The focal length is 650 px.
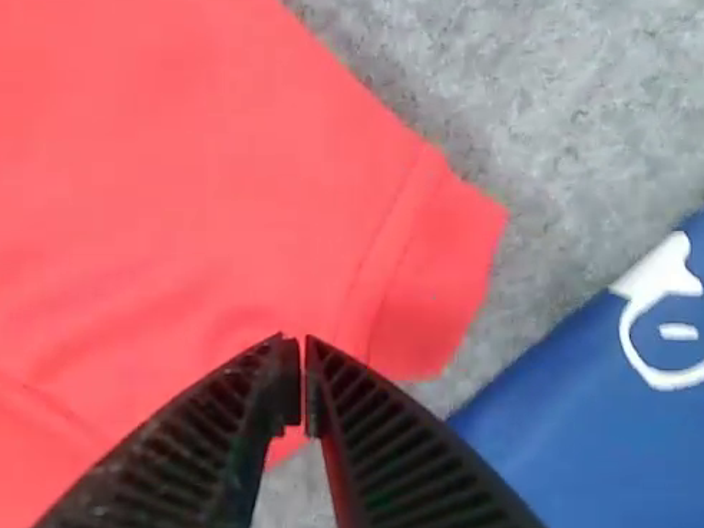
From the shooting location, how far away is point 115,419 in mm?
178

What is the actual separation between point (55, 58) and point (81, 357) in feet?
0.25

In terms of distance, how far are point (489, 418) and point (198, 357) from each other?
0.08 meters

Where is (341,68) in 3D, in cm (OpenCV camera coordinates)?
(-0.2, -4.6, 15.2)

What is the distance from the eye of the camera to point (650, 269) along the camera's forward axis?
169 millimetres

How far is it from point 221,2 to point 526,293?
0.11m

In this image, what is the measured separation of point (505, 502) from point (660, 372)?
100 mm

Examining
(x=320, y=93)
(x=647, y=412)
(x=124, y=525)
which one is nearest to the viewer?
(x=124, y=525)

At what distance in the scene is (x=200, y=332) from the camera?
0.17m

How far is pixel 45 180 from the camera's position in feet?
0.52

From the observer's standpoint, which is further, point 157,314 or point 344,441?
point 157,314

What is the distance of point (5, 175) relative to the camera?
0.16 metres

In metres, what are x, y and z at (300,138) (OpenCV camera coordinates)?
(-0.012, -0.029, 0.152)

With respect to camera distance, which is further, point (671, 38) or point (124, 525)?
point (671, 38)

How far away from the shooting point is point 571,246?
178 mm

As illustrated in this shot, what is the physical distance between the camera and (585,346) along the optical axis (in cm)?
17.1

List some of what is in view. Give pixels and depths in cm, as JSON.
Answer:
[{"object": "blue shirt", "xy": [660, 408], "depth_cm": 17.3}, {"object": "red sleeve", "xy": [102, 148], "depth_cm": 15.6}]

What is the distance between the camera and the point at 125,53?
151mm
